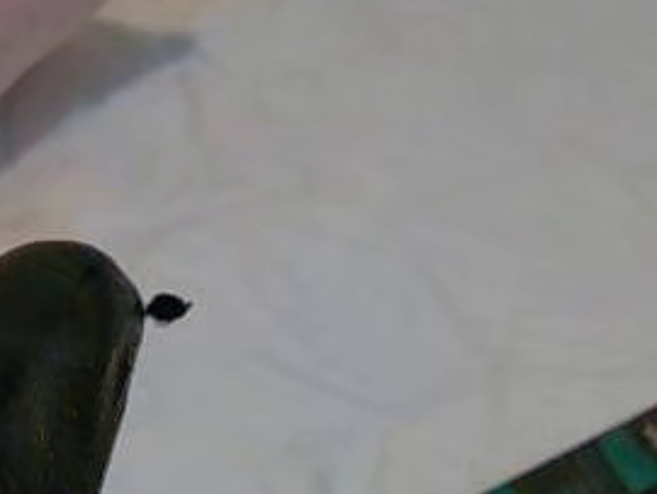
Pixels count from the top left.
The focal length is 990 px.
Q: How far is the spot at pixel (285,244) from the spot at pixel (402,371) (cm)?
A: 8 cm
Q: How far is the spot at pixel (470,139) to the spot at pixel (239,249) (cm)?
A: 13 cm
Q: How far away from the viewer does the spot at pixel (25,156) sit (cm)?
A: 43 cm
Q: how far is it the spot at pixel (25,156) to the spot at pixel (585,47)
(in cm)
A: 29 cm
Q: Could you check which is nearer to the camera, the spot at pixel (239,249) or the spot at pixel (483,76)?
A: the spot at pixel (239,249)
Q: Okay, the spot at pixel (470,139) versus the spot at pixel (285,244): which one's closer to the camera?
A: the spot at pixel (285,244)
